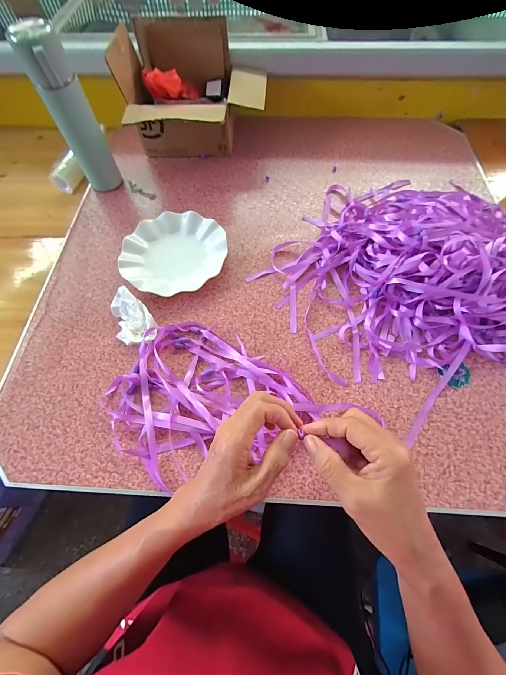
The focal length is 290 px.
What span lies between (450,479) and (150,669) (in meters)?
0.360

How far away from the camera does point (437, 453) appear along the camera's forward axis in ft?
1.234

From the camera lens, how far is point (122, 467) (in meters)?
0.378

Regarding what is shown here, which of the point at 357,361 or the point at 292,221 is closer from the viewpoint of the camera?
the point at 357,361

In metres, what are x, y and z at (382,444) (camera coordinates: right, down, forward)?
(0.106, 0.088, 0.239)

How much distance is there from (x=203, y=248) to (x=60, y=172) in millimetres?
363

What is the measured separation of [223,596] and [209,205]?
61.2 centimetres

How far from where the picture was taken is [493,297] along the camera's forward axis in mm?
419

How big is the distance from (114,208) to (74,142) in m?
0.117

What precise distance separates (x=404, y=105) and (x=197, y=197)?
0.541 meters

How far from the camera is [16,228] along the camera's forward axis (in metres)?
0.606

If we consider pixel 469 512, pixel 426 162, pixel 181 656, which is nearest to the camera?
pixel 181 656

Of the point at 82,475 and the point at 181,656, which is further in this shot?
the point at 82,475

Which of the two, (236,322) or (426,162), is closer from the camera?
(236,322)

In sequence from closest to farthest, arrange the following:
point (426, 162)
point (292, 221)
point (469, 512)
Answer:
point (469, 512), point (292, 221), point (426, 162)

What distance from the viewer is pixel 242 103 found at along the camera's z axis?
1.875 ft

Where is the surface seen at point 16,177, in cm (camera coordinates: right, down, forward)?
(-52.1, -35.3, 63.9)

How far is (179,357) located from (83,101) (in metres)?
0.457

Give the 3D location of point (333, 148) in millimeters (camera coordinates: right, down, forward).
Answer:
(185, -432, 664)

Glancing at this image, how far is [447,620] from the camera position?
0.720 feet

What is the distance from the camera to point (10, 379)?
434 millimetres

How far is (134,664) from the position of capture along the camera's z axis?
215 millimetres

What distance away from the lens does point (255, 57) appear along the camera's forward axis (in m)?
0.611
